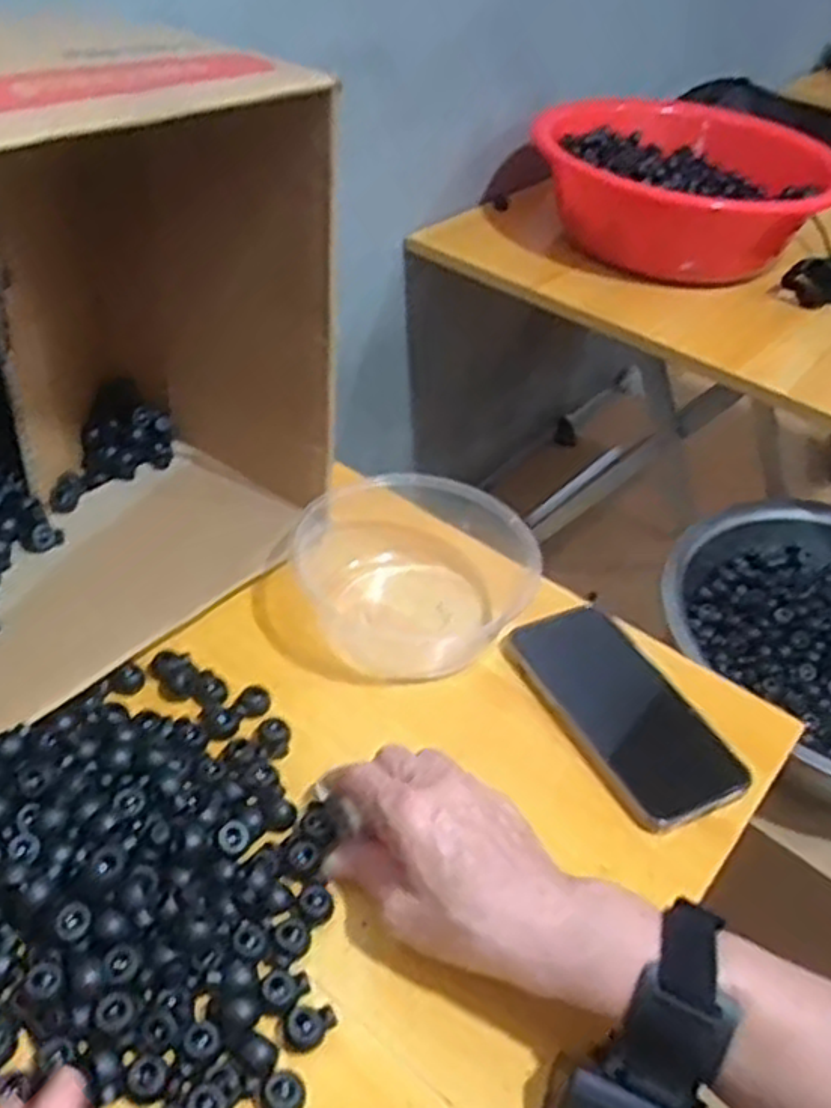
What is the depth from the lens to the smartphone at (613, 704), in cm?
53.9
